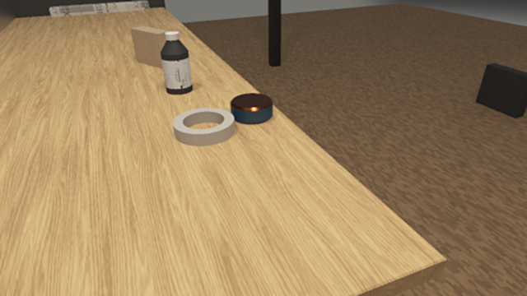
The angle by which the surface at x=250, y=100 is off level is 0 deg.
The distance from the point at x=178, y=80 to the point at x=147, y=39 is 10 inches.
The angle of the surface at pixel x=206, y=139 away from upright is 0 deg.
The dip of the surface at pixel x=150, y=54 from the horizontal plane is 90 deg.
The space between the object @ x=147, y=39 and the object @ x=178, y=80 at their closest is 6 inches.
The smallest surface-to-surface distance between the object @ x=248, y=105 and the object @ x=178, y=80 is 6 inches.
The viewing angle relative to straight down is 60 deg.
